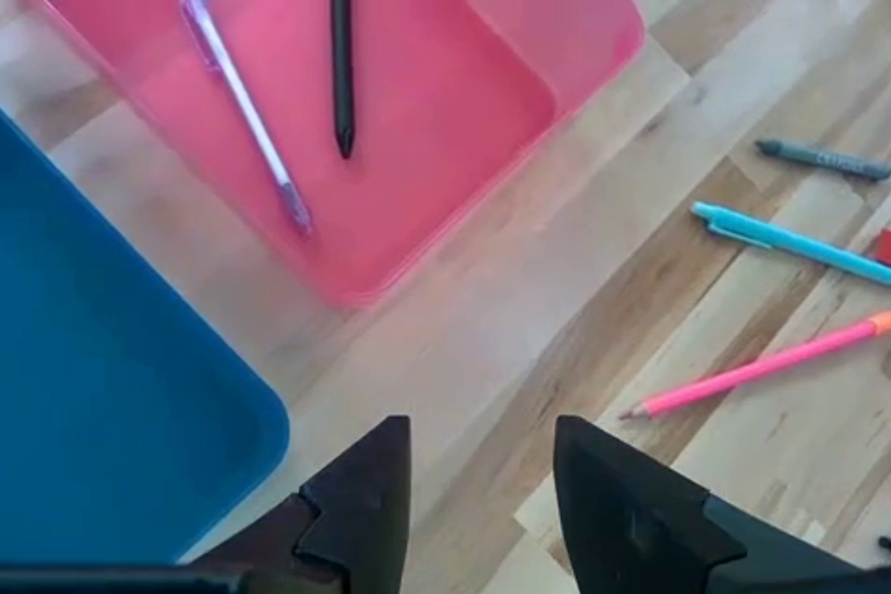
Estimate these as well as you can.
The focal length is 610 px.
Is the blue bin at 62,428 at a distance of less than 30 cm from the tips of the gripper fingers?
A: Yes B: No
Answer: A
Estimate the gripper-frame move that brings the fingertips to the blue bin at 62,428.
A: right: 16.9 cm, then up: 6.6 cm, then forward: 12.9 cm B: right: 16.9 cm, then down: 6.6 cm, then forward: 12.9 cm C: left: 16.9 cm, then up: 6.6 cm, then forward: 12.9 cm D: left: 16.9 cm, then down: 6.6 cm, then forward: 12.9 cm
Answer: D
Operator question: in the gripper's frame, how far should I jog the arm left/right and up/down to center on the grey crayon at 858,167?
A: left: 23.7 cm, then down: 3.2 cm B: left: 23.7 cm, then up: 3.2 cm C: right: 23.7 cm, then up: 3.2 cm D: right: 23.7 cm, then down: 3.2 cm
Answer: C
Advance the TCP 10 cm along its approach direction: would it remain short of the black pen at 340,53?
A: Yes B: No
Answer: A
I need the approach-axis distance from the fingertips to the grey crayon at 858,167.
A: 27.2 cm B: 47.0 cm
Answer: A
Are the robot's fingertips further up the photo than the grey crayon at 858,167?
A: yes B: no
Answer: B
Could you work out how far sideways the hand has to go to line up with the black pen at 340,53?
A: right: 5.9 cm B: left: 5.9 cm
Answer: B
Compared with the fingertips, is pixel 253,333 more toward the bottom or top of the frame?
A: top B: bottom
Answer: A
